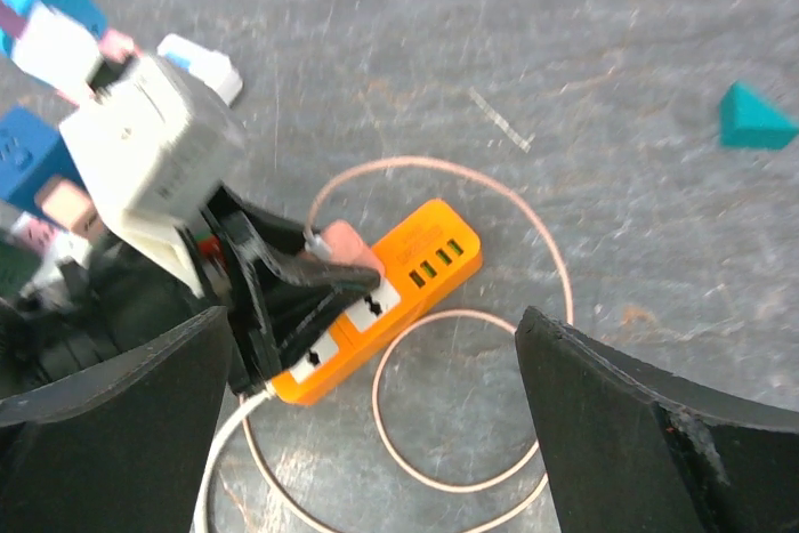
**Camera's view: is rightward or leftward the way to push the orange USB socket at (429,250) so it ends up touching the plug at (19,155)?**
leftward

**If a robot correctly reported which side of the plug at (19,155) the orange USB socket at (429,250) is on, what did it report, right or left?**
right

